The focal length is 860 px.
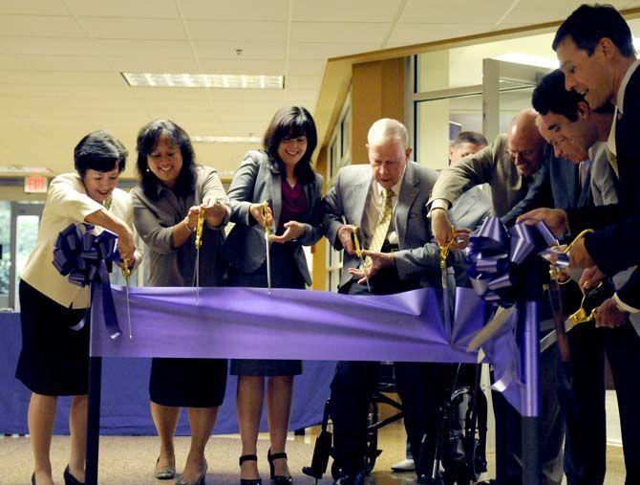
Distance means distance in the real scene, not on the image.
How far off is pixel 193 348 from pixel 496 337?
0.79 m

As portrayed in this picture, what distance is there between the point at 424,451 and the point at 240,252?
0.95 meters

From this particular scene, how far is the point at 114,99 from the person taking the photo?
8484mm

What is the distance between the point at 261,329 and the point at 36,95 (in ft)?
22.2

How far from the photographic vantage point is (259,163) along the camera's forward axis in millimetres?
3219

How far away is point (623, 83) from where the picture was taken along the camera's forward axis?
1.76 metres

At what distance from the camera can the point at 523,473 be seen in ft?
5.53

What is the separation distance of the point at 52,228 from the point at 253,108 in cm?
636

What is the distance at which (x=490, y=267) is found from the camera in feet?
5.58

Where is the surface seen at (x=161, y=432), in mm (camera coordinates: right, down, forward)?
(-613, 736, 3320)

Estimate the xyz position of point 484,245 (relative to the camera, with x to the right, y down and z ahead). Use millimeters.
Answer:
(328, 6, 1705)

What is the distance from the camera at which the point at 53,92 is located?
8.18 m

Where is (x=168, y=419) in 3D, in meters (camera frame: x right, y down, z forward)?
(-0.58, 0.68, 3.28)

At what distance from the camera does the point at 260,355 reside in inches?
88.7

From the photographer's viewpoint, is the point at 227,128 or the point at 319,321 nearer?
the point at 319,321

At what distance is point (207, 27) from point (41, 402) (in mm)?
3749

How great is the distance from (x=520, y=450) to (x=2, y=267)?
567 inches

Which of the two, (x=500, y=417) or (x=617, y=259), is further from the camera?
(x=500, y=417)

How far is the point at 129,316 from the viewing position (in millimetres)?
2287

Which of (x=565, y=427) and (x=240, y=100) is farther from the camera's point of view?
(x=240, y=100)

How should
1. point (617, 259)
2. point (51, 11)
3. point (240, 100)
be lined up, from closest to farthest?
point (617, 259) < point (51, 11) < point (240, 100)

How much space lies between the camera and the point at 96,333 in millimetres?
2252

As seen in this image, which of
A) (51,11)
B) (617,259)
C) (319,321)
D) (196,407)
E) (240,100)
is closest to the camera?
(617,259)
